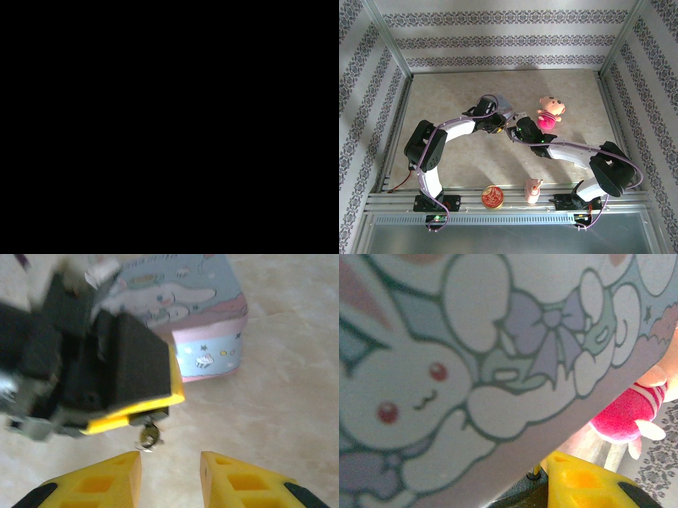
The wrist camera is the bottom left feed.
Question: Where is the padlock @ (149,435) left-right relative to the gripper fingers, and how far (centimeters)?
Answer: left by 1.5 cm

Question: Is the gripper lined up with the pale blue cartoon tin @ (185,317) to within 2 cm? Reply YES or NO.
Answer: NO

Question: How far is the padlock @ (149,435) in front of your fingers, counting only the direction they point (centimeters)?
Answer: 4.3 cm

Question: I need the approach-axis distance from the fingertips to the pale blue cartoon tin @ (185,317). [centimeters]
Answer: 11.4 cm

